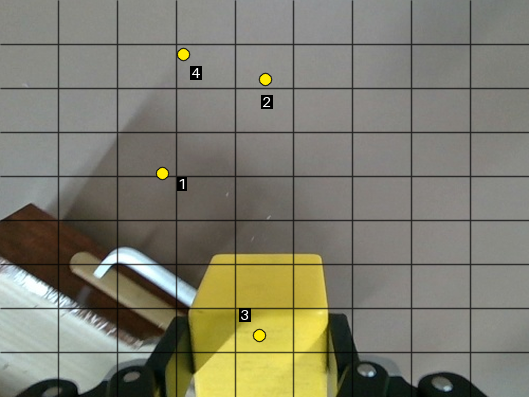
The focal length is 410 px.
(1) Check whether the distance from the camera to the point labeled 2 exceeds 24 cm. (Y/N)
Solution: Y
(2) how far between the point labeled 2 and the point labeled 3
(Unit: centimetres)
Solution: 32.6 cm
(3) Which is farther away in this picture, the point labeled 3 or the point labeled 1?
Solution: The point labeled 1
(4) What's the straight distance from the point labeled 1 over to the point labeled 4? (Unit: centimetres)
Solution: 13.0 cm
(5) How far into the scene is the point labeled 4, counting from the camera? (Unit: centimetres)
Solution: 41.6 cm
